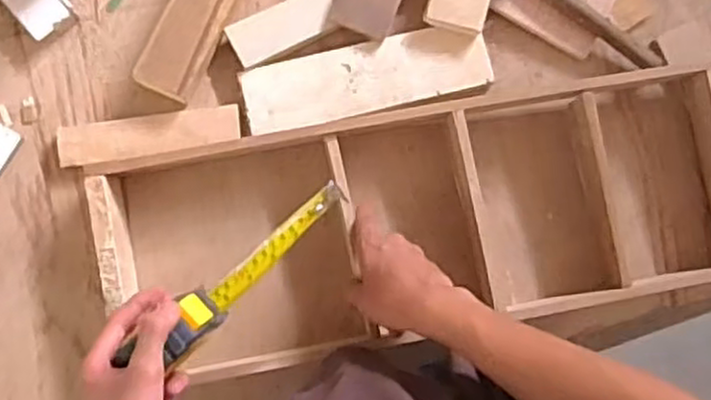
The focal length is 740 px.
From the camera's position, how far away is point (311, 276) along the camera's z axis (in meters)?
0.71

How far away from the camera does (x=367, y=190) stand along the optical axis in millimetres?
714

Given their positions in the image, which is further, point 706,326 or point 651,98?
point 706,326

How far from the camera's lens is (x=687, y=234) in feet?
2.46

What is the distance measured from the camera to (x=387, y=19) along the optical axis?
0.72 meters

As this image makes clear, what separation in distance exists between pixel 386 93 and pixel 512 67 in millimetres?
136

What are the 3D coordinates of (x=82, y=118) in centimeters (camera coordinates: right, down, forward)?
(-26.6, -8.0, 72.8)

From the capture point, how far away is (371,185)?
0.72 metres

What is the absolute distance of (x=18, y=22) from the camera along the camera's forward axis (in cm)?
72.3

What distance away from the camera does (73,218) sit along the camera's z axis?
0.73 m

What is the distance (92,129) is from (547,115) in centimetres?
44.6

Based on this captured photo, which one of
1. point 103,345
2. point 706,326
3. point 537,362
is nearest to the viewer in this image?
point 537,362

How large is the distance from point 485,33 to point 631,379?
16.20 inches

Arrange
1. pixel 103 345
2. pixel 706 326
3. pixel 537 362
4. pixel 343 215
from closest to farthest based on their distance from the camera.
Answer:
1. pixel 537 362
2. pixel 103 345
3. pixel 343 215
4. pixel 706 326

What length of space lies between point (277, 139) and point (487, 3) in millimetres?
244

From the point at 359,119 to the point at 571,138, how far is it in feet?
0.70

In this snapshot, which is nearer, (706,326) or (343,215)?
(343,215)

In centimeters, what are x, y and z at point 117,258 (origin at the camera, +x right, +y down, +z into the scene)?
(-21.4, 5.2, 67.4)

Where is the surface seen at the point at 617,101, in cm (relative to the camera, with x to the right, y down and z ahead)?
(27.0, -10.2, 75.6)

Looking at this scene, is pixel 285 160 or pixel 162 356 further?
pixel 285 160

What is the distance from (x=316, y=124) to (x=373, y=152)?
0.06 meters

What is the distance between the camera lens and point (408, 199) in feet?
2.39

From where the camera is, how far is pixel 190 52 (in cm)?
70.7
